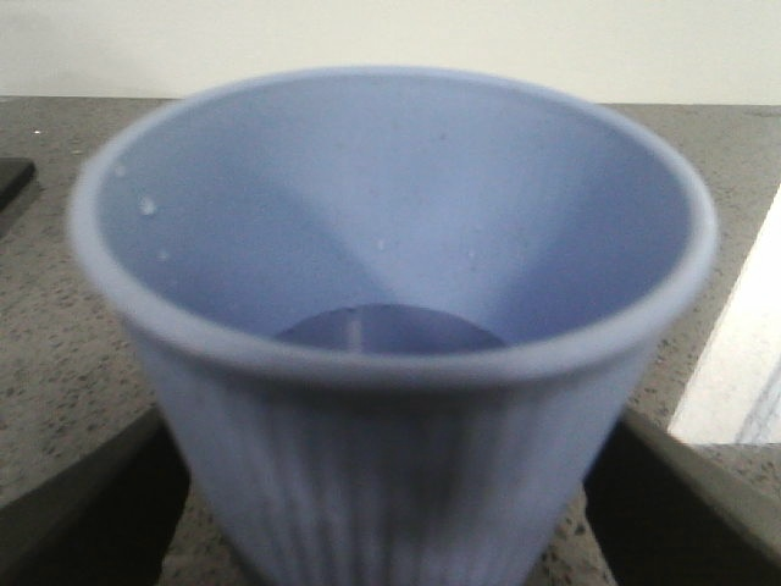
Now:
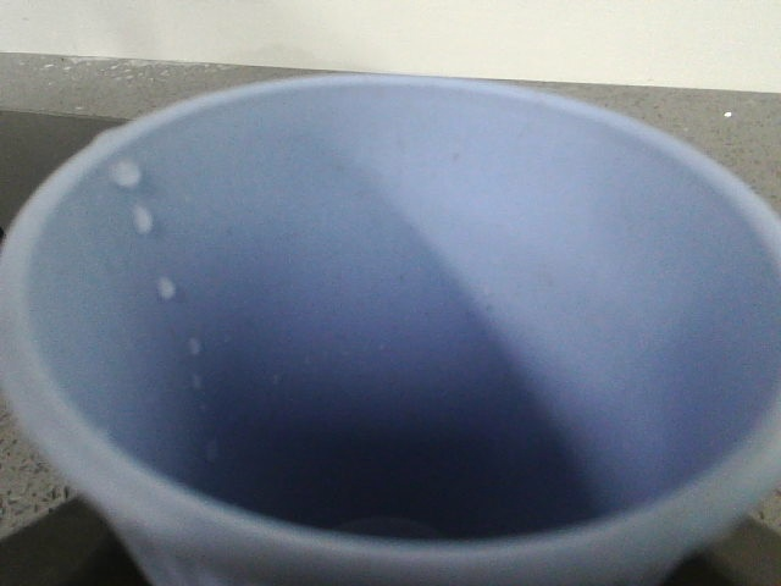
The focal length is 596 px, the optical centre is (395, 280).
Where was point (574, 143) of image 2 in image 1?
[483, 113]
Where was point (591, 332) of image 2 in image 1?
[515, 267]
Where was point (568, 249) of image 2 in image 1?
[486, 202]
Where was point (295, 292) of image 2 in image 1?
[239, 274]
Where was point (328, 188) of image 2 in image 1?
[269, 167]
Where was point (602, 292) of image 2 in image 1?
[521, 232]
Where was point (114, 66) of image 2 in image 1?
out of view
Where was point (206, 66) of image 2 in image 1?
out of view
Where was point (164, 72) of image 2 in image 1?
out of view
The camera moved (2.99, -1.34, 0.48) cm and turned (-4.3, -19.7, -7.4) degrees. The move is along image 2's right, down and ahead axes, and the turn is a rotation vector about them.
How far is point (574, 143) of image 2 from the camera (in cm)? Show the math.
In image 1: (483, 113)
Lens distortion: small
Corrected for the turn = (483, 113) rotated by (4.3, 19.7, 7.4) degrees = (747, 67)
Disparity in x = 747 - 574 = 173 px
Pixels from centre = 747 - 395 = 352 px
Depth = (focal length × move right - pixels from centre × move ahead) / disparity = (596 × 2.99 - 352 × 0.48) / 173 = (1782.04 - 168.96) / 173 = 1613.08 / 173 = 9.3 cm
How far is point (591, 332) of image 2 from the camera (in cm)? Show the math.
In image 1: (515, 267)
Lens distortion: small
Corrected for the turn = (515, 267) rotated by (4.3, 19.7, 7.4) degrees = (759, 249)
Disparity in x = 759 - 591 = 168 px
Pixels from centre = 759 - 395 = 364 px
Depth = (focal length × move right - pixels from centre × move ahead) / disparity = (596 × 2.99 - 364 × 0.48) / 168 = (1782.04 - 174.72) / 168 = 1607.32 / 168 = 9.6 cm
